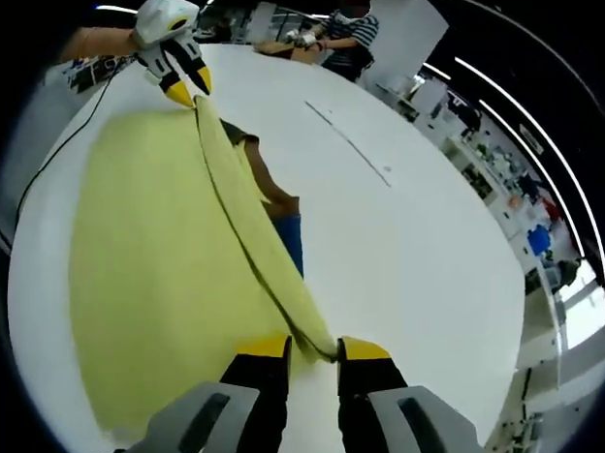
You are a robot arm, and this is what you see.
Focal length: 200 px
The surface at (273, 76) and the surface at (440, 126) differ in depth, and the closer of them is the surface at (273, 76).
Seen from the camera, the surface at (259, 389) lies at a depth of 2.1 inches.
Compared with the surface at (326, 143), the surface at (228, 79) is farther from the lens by 3.6 inches.
